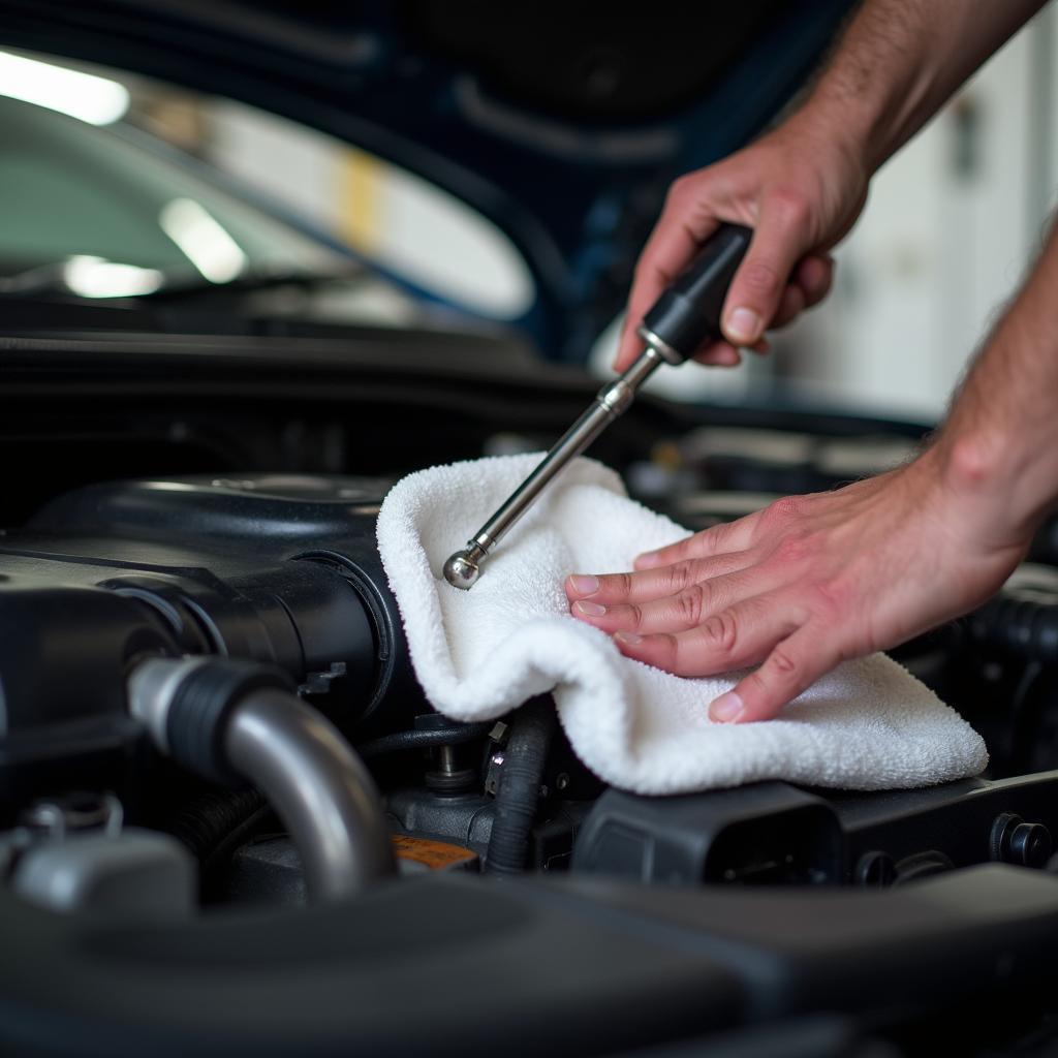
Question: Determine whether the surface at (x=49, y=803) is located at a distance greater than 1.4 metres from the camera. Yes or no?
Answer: No

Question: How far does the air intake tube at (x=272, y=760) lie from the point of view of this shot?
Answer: 0.674 metres

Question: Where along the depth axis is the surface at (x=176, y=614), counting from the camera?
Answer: 0.743 metres

